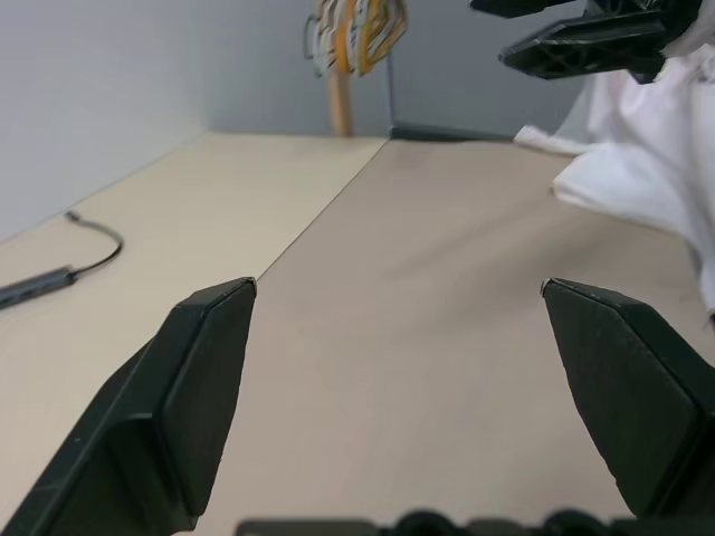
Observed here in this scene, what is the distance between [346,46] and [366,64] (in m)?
0.037

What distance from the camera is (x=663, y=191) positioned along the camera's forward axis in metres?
0.482

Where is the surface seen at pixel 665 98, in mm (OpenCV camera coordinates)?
(360, -199, 504)

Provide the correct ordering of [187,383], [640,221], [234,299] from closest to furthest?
1. [187,383]
2. [234,299]
3. [640,221]

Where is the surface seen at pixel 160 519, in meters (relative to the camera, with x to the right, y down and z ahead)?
(-0.029, 0.038, 0.066)

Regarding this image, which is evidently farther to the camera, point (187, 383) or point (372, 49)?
point (372, 49)

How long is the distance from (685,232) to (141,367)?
522 mm

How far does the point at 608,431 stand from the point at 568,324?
2.4cm

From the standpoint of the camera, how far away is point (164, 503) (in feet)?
0.215

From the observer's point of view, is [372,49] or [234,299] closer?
[234,299]

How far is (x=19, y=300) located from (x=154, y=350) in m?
0.500

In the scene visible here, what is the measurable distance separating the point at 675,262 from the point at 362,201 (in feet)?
1.131

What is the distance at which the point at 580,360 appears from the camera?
89 millimetres

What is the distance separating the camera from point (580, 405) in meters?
0.089

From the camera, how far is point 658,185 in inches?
19.20

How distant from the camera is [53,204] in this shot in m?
0.619

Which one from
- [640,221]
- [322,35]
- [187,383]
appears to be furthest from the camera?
[322,35]

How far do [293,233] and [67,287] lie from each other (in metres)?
0.250

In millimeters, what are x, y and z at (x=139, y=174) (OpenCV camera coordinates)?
(-369, -163, 750)

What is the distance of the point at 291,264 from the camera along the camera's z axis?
0.466 m

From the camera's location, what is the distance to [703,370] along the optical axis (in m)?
0.064

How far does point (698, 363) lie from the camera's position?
6.5cm

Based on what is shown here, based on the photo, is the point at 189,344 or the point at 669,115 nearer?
the point at 189,344
